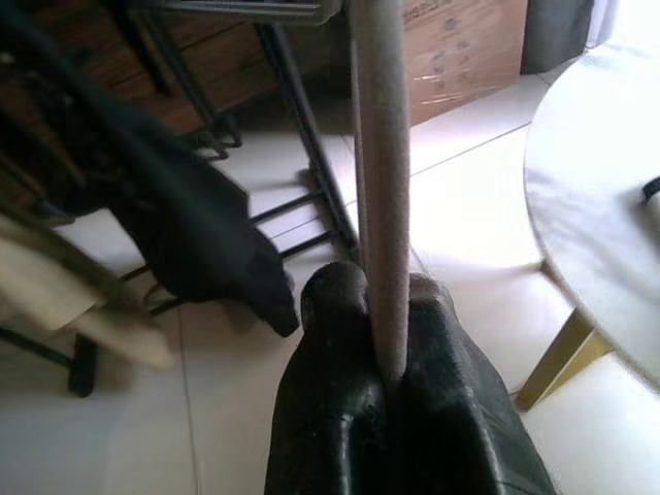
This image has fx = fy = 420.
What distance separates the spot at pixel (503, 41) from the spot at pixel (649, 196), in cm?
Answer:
80.4 centimetres.
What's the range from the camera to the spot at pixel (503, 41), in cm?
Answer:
96.8 centimetres.
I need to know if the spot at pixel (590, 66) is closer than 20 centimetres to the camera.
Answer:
No.
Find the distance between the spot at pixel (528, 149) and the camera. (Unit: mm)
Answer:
386 millimetres.
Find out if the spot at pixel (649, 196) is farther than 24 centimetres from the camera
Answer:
Yes.
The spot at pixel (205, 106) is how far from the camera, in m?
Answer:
1.001 metres.
